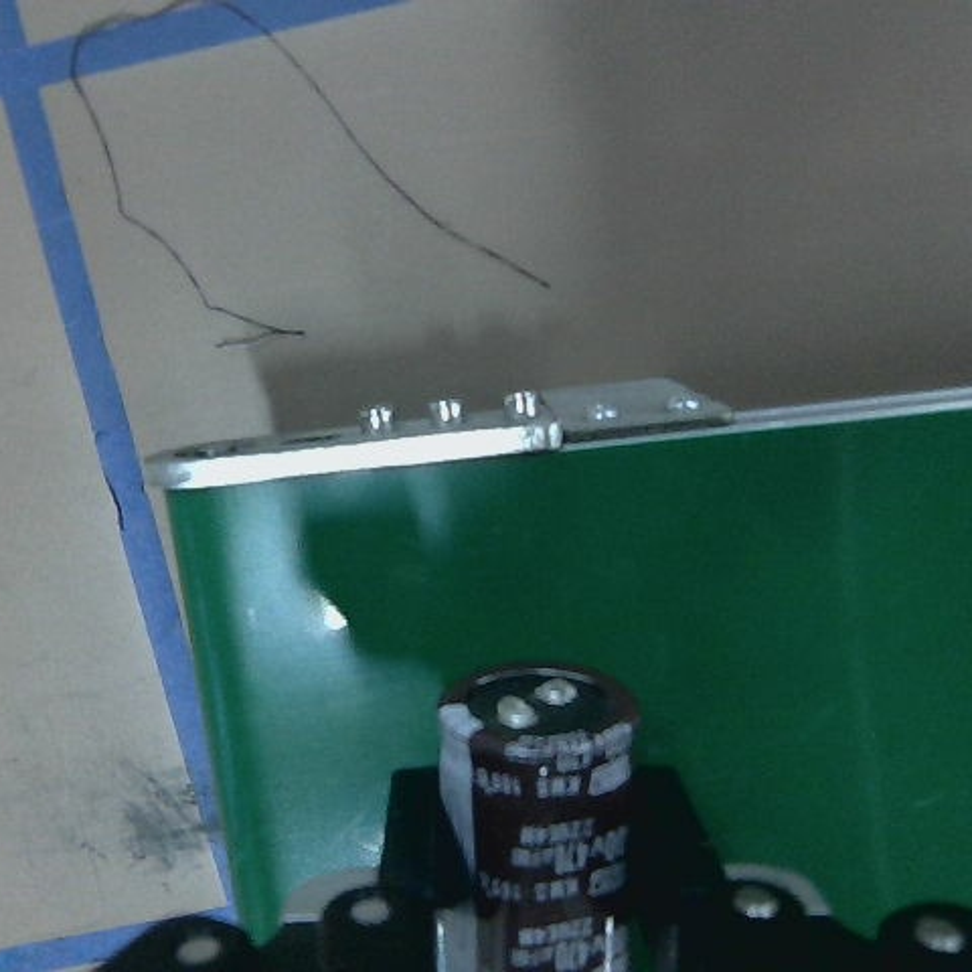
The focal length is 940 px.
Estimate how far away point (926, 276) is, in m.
0.24
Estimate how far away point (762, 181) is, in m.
0.24
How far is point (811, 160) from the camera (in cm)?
23.5
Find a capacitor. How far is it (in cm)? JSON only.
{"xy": [537, 738], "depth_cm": 13.5}
